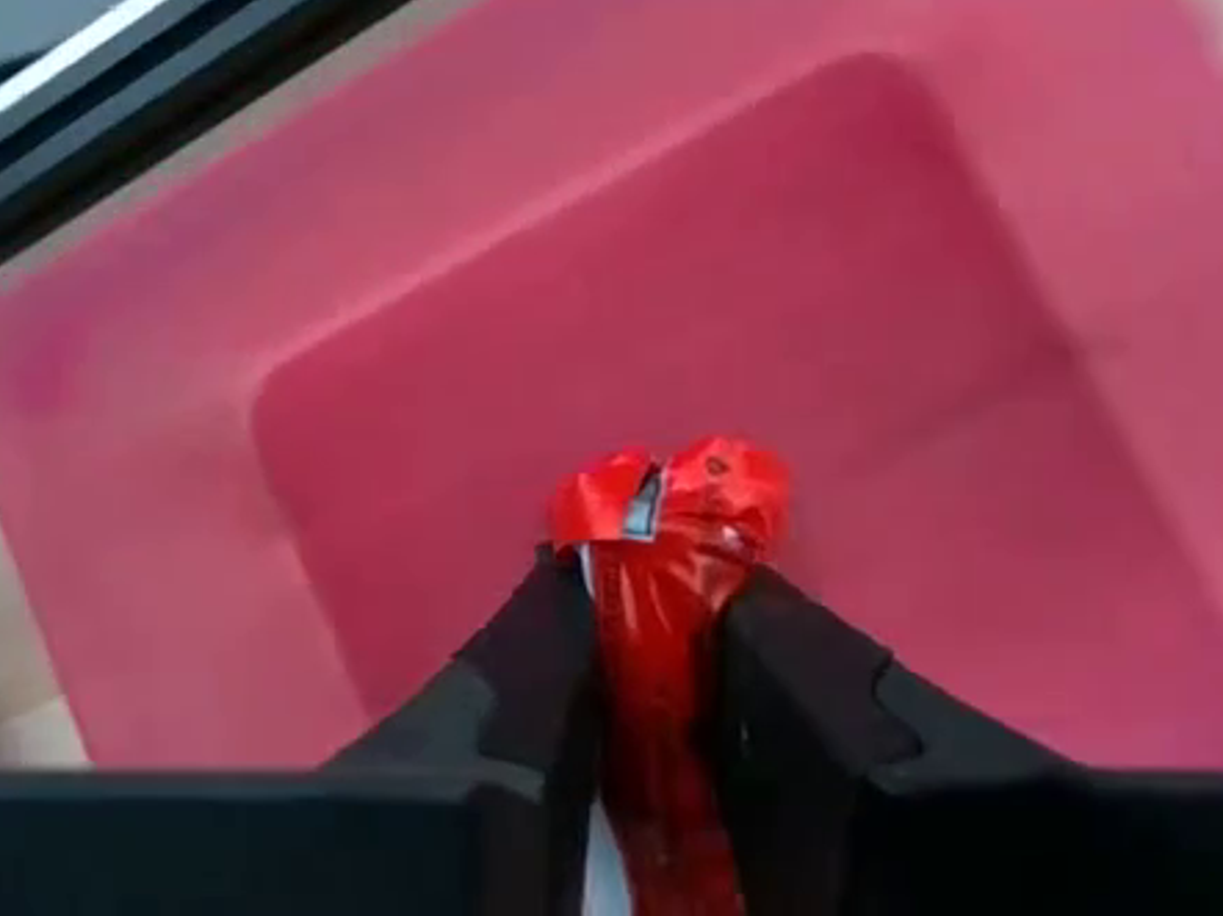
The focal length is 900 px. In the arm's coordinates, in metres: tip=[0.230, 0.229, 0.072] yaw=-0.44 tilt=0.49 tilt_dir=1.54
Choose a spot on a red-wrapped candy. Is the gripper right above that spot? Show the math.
Red-wrapped candy: at (670, 543)
Spot straight below the gripper: (647, 582)
Offset right in the picture ≈ 0.005 m
Offset up in the picture ≈ 0.005 m
Picture right, in the arm's axes = (cos(yaw), sin(yaw)) = (cos(-0.44), sin(-0.44)) = (0.905, -0.426)
Picture up, in the arm's axes = (-sin(yaw), cos(yaw)) = (0.426, 0.905)
Move = offset right · picture right + offset up · picture up = 0.005 · (0.905, -0.426) + 0.005 · (0.426, 0.905) = (0.007, 0.002) m
New position = tip + move = (0.230, 0.229) + (0.007, 0.002) = (0.237, 0.231) m
Length of the move = √(0.007² + 0.002²) = 0.007 m
Lined up (within 0.02 m)? 0.007 < 0.02, so yes
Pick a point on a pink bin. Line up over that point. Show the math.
Pink bin: at (1055, 336)
Spot straight below the gripper: (647, 582)
Offset right in the picture ≈ 0.071 m
Offset up in the picture ≈ 0.042 m
Picture right, in the arm's axes = (cos(yaw), sin(yaw)) = (cos(-0.44), sin(-0.44)) = (0.905, -0.426)
Picture up, in the arm's axes = (-sin(yaw), cos(yaw)) = (0.426, 0.905)
Move = offset right · picture right + offset up · picture up = 0.071 · (0.905, -0.426) + 0.042 · (0.426, 0.905) = (0.082, 0.008) m
New position = tip + move = (0.230, 0.229) + (0.082, 0.008) = (0.312, 0.237) m
Length of the move = √(0.082² + 0.008²) = 0.082 m
Already lined up (within 0.02 m)? 0.082 ≥ 0.02, so no
